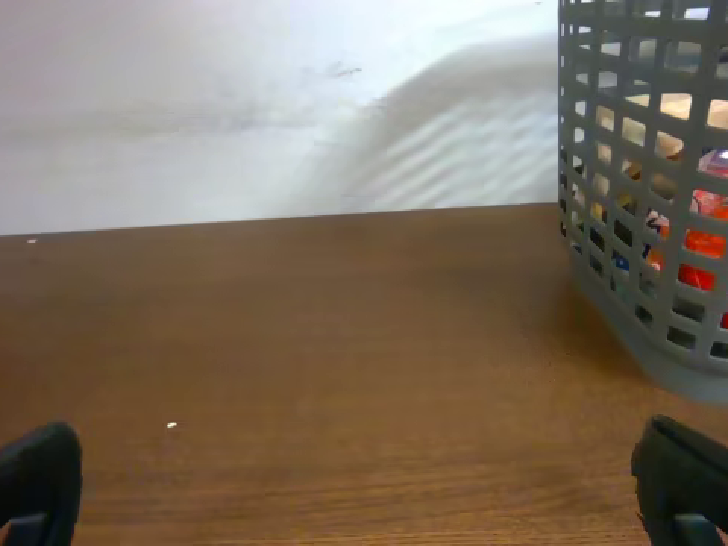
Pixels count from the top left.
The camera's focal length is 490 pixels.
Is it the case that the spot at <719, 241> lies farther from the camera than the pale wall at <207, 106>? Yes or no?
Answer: No
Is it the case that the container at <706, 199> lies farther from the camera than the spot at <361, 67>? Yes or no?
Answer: No
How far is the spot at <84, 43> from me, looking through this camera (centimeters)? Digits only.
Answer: 54.4
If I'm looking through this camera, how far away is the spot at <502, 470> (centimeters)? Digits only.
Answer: 28.5
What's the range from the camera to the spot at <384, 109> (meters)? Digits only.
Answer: 0.569
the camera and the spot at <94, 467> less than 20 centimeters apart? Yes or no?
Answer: No
